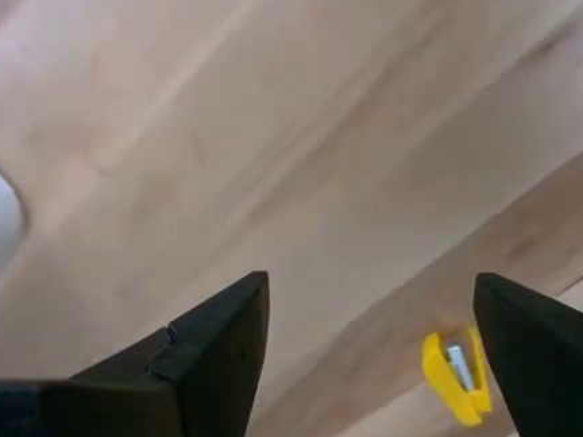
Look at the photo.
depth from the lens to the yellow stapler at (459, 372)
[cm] 18.4
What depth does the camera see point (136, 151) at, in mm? 221
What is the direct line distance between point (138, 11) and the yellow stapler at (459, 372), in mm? 217
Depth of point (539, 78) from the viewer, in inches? 6.4
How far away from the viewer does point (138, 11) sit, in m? 0.206
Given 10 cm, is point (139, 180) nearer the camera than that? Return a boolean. False
